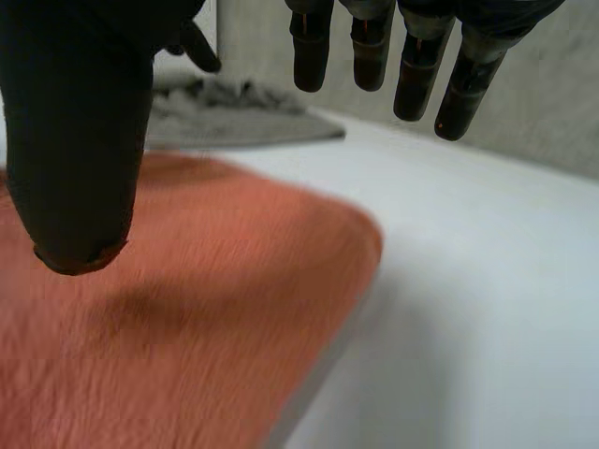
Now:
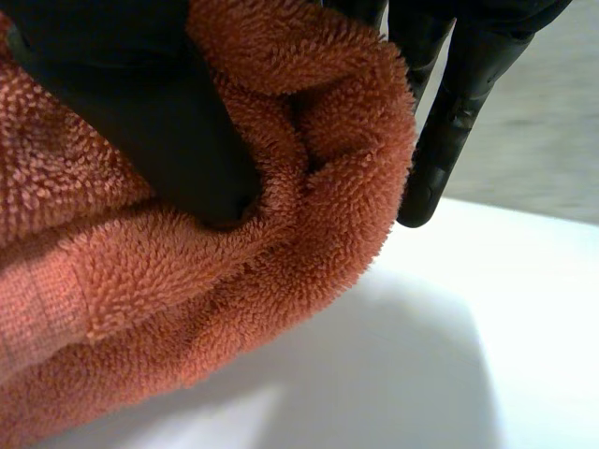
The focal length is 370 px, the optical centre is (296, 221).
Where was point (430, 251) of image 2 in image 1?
out of view
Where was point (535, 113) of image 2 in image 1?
out of view
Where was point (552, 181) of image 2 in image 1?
out of view
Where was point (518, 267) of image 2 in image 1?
out of view
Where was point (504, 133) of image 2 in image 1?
out of view
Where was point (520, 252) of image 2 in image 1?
out of view
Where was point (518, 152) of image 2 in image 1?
out of view
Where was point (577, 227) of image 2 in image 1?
out of view
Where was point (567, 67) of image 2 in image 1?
out of view
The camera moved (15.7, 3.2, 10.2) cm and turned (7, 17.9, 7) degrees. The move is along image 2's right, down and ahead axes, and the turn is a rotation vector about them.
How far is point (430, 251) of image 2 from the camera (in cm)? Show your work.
Same point in image 1: out of view, so can't triangulate
Estimated depth ≈ 27.2 cm
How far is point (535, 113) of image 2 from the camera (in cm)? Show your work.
Same point in image 1: out of view, so can't triangulate
Estimated depth ≈ 44.1 cm
